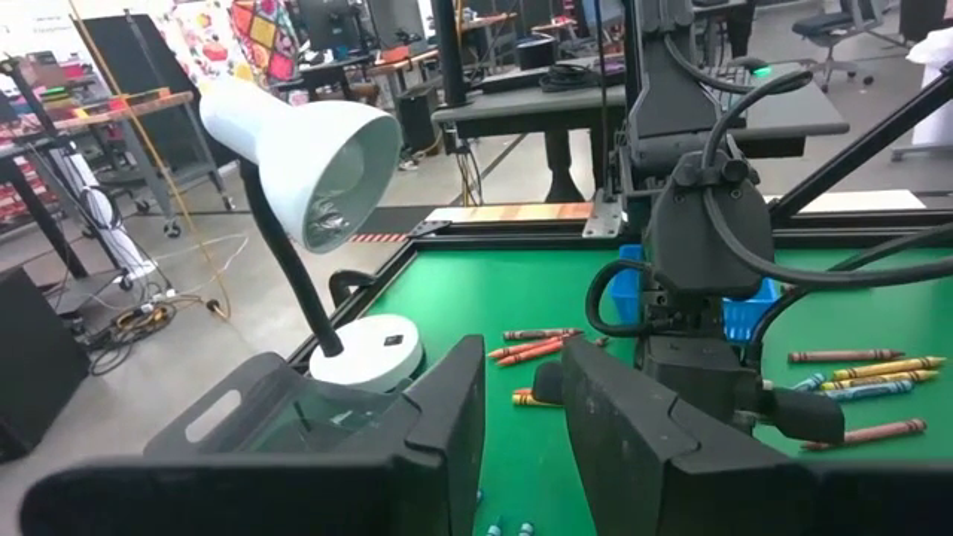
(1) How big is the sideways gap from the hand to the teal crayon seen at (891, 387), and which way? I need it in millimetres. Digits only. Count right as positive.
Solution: 325
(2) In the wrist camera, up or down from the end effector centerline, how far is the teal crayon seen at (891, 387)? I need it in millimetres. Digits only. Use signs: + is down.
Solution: 167
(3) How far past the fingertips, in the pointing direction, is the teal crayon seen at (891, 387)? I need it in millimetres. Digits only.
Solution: 240
